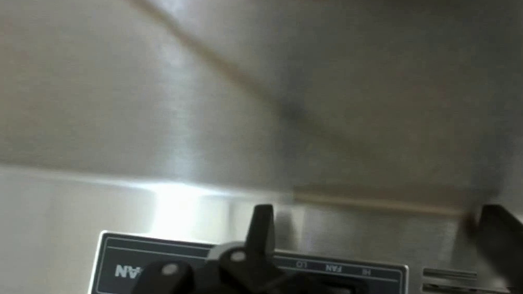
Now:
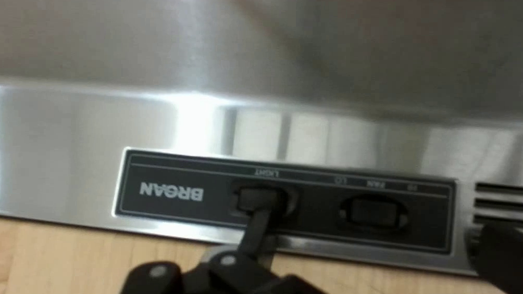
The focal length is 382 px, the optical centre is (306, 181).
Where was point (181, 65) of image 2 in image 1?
[157, 162]
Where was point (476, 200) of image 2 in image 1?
[424, 284]
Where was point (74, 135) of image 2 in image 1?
[54, 219]
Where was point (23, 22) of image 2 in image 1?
[10, 127]
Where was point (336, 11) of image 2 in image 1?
[293, 137]
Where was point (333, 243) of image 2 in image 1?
out of view
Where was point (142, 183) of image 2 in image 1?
[118, 266]
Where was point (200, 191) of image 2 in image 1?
hidden
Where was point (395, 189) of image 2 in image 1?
[351, 273]
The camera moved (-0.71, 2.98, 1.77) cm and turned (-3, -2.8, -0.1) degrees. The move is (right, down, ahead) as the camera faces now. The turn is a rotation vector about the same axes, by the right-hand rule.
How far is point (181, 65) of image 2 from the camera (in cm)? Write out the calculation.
Same point in image 1: (157, 162)
Lens distortion: small
Without the rotation = (157, 162) rotated by (3, 2.8, 0.1) degrees = (178, 142)
Shift in y = 142 - 65 = 77 px
Pixels from centre = 142 - 181 = -39 px
Depth = (focal length * move down - pixels from centre * move ahead) / shift = (382 * 2.98 - (-39) * 1.77) / 77 = (1138.36 - (-69.03)) / 77 = 1207.39 / 77 = 15.7 cm
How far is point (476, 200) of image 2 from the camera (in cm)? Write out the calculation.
Same point in image 1: (424, 284)
Lens distortion: small
Without the rotation = (424, 284) rotated by (3, 2.8, 0.1) degrees = (443, 265)
Shift in y = 265 - 200 = 65 px
Pixels from centre = 265 - 181 = 84 px
Depth = (focal length * move down - pixels from centre * move ahead) / shift = (382 * 2.98 - 84 * 1.77) / 65 = (1138.36 - 148.68) / 65 = 989.68 / 65 = 15.2 cm
